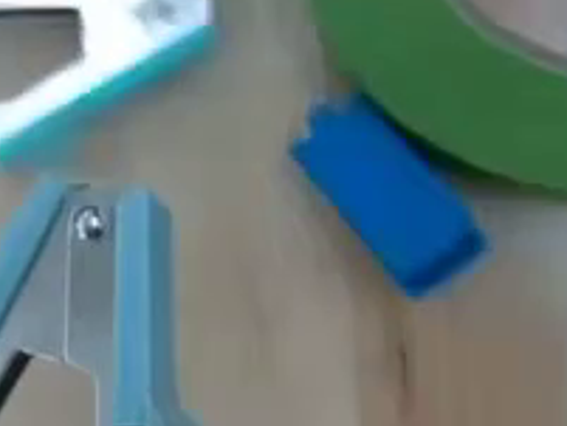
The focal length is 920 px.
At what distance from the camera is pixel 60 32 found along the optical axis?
201 mm

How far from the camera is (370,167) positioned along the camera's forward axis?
0.574 ft

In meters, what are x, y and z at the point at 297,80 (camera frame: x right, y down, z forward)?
(0.002, -0.027, 0.197)

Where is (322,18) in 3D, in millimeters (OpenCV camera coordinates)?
(6, -34, 173)

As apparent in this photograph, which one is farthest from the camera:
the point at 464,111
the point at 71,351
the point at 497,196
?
the point at 497,196

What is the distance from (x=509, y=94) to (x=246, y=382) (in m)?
0.08

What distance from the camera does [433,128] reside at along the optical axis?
0.558ft

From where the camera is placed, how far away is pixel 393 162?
0.570 ft

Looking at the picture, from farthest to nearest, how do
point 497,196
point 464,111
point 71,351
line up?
point 497,196, point 464,111, point 71,351

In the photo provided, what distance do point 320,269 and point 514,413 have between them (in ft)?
0.15

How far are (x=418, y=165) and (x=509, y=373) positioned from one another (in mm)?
49

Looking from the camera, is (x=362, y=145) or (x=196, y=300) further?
(x=196, y=300)

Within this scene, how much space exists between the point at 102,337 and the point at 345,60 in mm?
73

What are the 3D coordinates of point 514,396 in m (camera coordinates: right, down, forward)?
(0.044, 0.036, 0.191)

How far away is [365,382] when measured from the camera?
194mm

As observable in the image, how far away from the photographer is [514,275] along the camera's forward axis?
0.630ft

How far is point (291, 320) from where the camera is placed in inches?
7.70

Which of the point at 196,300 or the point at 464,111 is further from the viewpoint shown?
the point at 196,300

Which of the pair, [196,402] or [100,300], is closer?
[100,300]

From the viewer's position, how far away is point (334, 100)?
7.71 inches

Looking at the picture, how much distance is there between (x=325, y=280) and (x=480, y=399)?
0.04 meters

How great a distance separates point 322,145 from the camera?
0.588 feet

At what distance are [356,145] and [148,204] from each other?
57 millimetres
